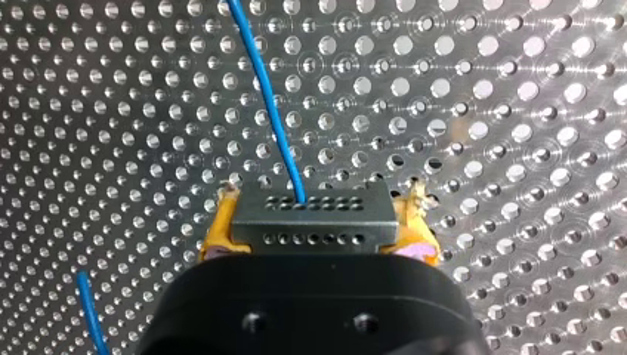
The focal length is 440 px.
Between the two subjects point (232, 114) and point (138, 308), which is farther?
point (138, 308)

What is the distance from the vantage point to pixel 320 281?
8.1 centimetres

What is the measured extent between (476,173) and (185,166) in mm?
176

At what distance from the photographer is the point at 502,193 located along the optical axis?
22.6cm

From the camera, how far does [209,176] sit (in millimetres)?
283

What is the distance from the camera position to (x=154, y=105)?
28.0 centimetres

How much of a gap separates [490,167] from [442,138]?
0.028 m

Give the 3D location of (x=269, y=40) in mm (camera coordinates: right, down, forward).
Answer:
(-23, -78, 244)

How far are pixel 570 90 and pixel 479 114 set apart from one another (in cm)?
3.9

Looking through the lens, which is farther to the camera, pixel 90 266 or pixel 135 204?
pixel 90 266

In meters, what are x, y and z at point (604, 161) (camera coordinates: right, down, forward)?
(0.136, -0.010, 0.207)

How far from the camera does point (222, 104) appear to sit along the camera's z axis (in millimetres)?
265

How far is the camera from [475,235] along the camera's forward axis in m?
0.237

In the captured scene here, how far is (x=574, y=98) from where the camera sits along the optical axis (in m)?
0.204

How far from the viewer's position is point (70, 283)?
0.355 m

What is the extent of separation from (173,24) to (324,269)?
0.224m

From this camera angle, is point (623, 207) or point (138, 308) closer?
point (623, 207)

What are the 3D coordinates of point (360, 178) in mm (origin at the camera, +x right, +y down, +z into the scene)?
(27, -3, 250)

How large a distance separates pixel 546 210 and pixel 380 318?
18.2 centimetres

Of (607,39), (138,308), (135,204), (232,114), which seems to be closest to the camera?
(607,39)

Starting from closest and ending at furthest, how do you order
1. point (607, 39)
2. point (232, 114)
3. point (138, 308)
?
point (607, 39) < point (232, 114) < point (138, 308)

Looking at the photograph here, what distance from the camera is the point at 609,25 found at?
19.1cm

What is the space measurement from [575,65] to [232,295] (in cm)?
19.4
